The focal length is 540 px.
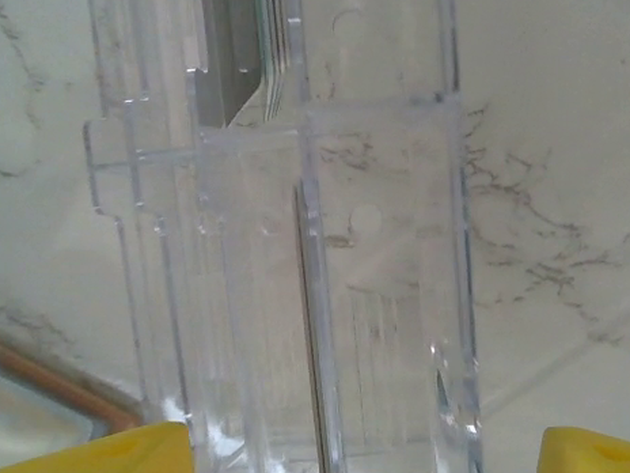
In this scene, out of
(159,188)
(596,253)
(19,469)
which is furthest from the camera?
(159,188)

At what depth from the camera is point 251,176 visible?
17.8 centimetres

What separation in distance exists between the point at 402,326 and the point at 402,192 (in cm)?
4.4

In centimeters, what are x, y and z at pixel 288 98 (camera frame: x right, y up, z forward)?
(-0.8, 4.4, 17.3)

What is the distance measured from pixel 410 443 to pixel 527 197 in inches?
3.56

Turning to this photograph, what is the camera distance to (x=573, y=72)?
156 mm

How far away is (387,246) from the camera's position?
17.2 centimetres

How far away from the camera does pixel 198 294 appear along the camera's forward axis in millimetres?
186

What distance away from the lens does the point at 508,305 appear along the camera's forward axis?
0.167 m

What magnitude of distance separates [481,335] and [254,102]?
105 millimetres

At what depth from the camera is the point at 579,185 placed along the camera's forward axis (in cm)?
15.9

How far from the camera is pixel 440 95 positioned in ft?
0.539

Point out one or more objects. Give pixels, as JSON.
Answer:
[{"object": "clear stand", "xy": [390, 254]}, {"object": "credit cards", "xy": [234, 23]}]

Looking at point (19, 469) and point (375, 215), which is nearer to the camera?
point (19, 469)

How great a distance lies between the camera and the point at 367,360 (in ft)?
0.582

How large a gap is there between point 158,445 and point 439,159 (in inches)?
4.67

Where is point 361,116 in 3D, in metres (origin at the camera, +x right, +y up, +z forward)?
(0.015, 0.038, 0.169)

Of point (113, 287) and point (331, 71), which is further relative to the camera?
point (113, 287)
